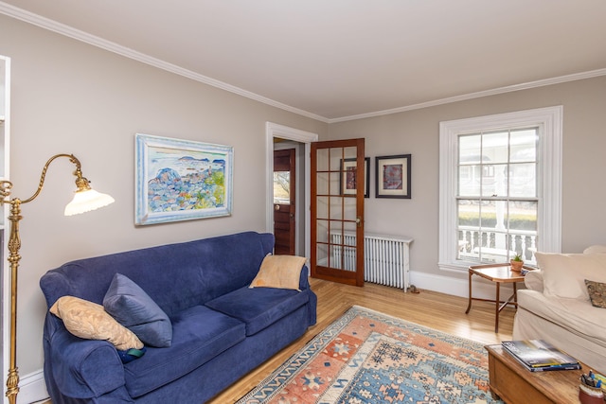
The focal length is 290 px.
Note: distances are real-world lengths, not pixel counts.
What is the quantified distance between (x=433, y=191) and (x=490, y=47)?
6.09 ft

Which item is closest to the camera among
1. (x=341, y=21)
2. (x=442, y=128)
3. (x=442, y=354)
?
(x=341, y=21)

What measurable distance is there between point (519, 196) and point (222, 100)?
3471mm

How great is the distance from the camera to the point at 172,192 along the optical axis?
262cm

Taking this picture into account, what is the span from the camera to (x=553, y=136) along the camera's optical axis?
3.01 meters

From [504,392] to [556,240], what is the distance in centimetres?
206

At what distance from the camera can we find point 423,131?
3.84 meters

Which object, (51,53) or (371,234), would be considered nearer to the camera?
(51,53)

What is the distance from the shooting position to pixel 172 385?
1.65m

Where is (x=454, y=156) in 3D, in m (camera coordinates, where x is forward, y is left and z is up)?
(3.62, -1.88, 0.57)

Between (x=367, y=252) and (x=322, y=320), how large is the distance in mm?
1444

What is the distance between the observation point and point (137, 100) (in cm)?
241

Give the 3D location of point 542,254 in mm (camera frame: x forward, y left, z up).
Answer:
(2434, -2002, -444)

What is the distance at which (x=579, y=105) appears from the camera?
114 inches

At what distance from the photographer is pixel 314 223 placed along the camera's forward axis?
4.42 m

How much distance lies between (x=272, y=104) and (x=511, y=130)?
9.26 ft

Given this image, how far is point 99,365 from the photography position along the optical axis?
1.40 metres

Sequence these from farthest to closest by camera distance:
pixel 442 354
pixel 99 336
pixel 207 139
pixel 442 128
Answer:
pixel 442 128 → pixel 207 139 → pixel 442 354 → pixel 99 336

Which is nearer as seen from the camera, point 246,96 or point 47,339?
point 47,339

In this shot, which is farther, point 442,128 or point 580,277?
point 442,128

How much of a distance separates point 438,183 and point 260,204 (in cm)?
228

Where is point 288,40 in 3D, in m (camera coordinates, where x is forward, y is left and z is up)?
(2.18, 0.11, 1.21)

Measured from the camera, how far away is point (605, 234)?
2.79 m
